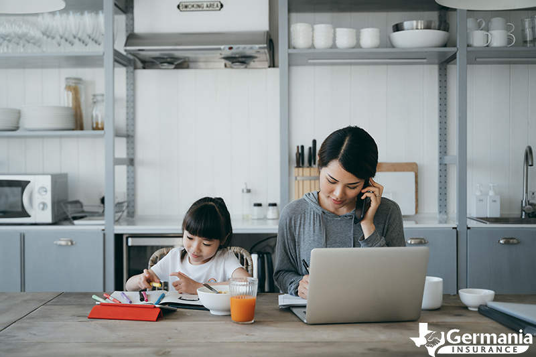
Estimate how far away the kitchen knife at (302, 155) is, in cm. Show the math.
Opposite edges: (302, 144), (302, 166)
True span parallel to the image plane: about 14.8 cm
Span in the image = 166 - 144 = 22 px
Focal length: about 440 px
Distance = focal length * true span / span in the image = 440 * 14.8 / 22 = 296.0 cm
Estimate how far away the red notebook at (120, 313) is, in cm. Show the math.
Opposite edges: (90, 310), (162, 313)
True span parallel to the image plane: about 20.8 cm
Span in the image = sqrt((162 - 90)^2 + (313 - 310)^2) = 72 px
Distance = focal length * true span / span in the image = 440 * 20.8 / 72 = 127.1 cm
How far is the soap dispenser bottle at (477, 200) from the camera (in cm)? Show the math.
Opposite edges: (479, 184), (479, 217)
True span parallel to the image plane: about 21.6 cm
Span in the image = 217 - 184 = 33 px
Distance = focal length * true span / span in the image = 440 * 21.6 / 33 = 288.0 cm
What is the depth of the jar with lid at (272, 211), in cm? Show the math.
Opposite edges: (272, 202), (272, 219)
True span parallel to the image plane: about 11.0 cm
Span in the image = 219 - 202 = 17 px
Distance = focal length * true span / span in the image = 440 * 11.0 / 17 = 284.7 cm
